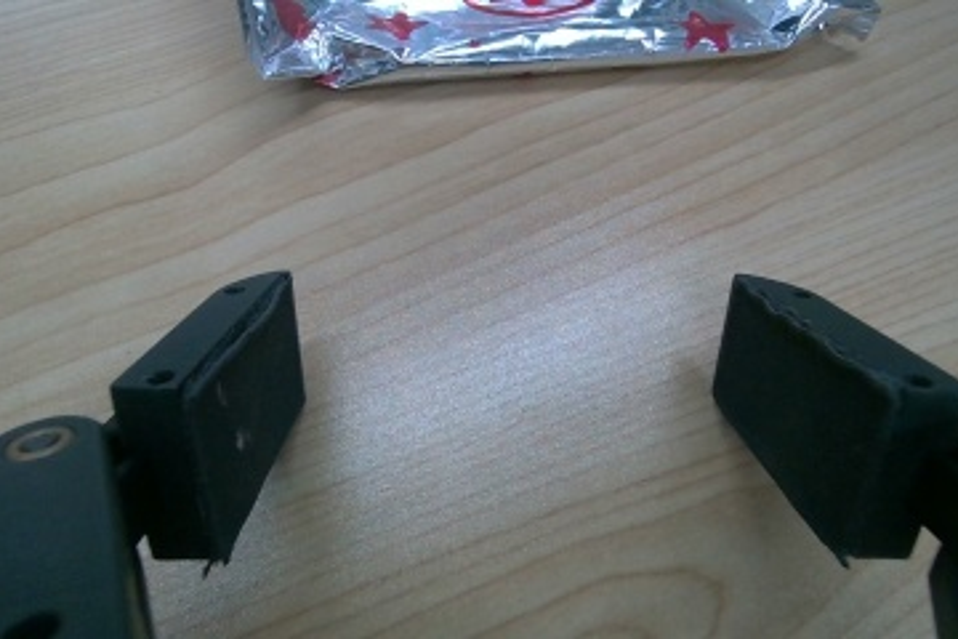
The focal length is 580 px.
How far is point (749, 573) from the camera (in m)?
0.094
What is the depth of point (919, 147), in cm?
13.2
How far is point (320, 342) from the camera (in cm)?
10.9
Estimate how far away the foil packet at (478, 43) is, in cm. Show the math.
True size ~ 12.3 cm
Edges: (248, 43), (794, 43)
Size in pixels = 794 - 248 = 546 px
Depth = focal length * true size / size in pixels = 580 * 12.3 / 546 = 13.1 cm
